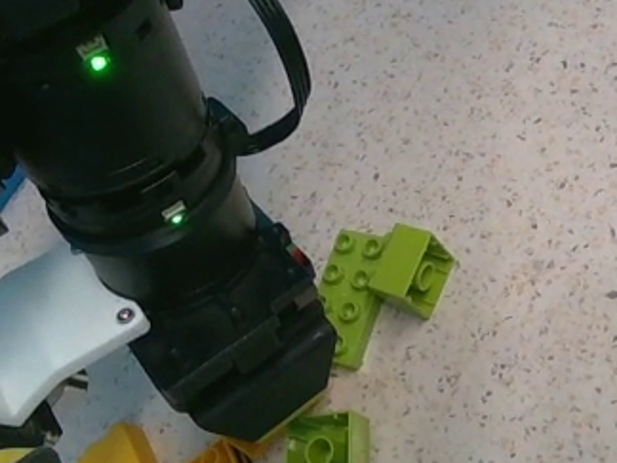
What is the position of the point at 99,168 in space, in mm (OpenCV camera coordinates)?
(-56, -17, 212)

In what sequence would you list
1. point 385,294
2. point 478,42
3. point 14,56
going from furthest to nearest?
point 478,42, point 385,294, point 14,56

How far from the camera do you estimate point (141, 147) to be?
0.213 m

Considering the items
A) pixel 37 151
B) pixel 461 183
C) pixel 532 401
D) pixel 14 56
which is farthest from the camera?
pixel 461 183

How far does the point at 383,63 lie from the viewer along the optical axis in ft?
1.355

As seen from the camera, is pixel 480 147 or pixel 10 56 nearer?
pixel 10 56

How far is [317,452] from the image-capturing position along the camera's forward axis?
1.048 ft

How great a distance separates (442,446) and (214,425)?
0.098 meters

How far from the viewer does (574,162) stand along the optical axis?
13.02 inches

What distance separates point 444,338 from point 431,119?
119 mm

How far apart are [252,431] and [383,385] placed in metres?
0.068

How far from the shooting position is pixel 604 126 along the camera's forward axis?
33.0cm

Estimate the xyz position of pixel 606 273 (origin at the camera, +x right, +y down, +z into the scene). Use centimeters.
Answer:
(12.7, 1.8, 30.3)

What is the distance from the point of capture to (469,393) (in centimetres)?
31.3

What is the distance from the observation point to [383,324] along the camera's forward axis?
0.346m

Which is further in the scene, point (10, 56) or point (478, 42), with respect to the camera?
point (478, 42)

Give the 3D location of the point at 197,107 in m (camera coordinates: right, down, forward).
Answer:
(-0.032, -0.037, 0.225)

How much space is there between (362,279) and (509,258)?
2.73 inches

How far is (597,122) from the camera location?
13.13 inches

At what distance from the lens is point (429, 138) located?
1.238 feet

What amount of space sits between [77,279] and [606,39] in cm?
26.5

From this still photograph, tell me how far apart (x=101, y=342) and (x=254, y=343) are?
4.9 centimetres

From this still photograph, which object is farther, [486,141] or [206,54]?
[206,54]
